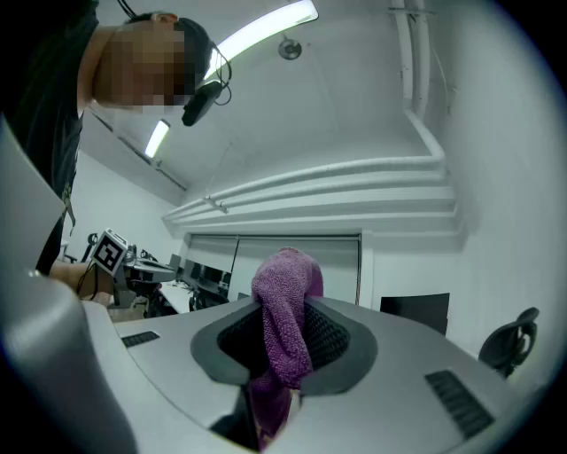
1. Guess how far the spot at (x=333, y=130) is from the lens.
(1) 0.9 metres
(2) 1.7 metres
2
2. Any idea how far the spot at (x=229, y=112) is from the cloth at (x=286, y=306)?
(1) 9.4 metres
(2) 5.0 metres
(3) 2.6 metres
3
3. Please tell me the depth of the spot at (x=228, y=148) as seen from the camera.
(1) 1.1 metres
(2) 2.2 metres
2
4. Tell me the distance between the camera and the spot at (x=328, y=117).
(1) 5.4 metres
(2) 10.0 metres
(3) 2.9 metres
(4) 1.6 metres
4
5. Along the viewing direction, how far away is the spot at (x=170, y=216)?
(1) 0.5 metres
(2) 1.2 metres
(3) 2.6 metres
3
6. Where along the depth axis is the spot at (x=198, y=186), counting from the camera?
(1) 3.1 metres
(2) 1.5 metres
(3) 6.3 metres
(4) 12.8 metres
1
